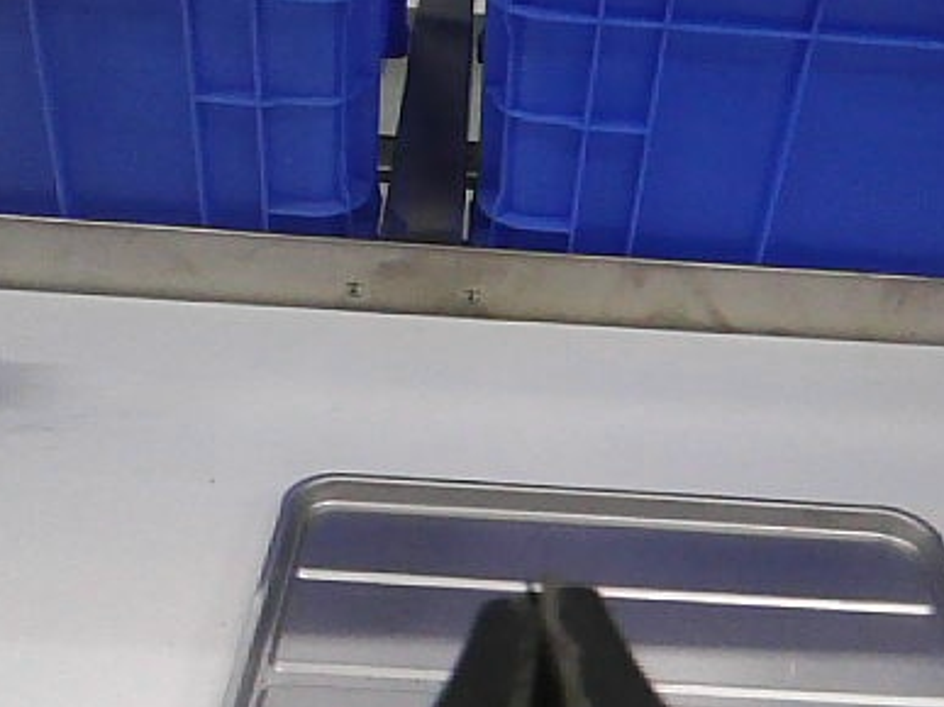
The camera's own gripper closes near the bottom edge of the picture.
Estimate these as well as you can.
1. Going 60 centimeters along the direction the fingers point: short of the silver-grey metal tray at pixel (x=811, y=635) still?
no
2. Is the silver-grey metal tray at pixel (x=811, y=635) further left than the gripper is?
no
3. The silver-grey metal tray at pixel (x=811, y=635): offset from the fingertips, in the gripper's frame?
right by 9.1 centimeters, down by 15.3 centimeters, forward by 24.1 centimeters
